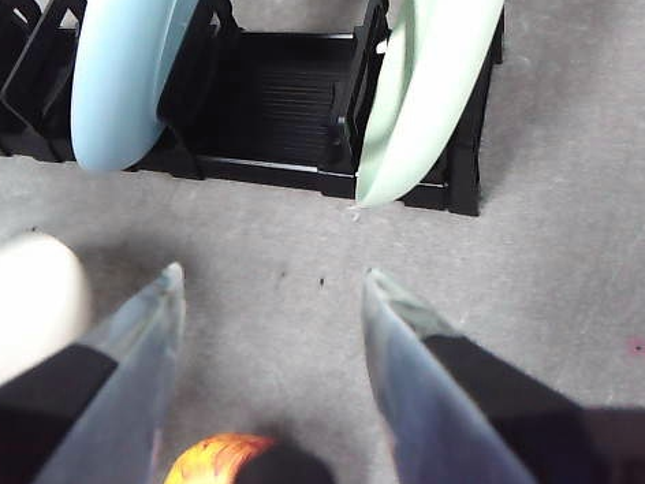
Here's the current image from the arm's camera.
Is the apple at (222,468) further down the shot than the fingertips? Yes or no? yes
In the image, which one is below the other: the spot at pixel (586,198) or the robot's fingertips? the robot's fingertips
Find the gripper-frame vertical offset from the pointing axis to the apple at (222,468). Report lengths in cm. down 14.5 cm
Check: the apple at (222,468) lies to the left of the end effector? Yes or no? yes
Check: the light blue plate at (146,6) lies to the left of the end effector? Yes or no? yes
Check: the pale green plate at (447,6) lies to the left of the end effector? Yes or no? no
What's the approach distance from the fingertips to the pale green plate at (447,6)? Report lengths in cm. 9.8 cm
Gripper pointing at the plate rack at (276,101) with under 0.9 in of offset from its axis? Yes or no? no
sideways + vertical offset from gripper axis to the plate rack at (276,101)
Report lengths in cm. right 0.3 cm, then down 3.9 cm
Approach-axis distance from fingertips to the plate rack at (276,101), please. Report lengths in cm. 30.0 cm
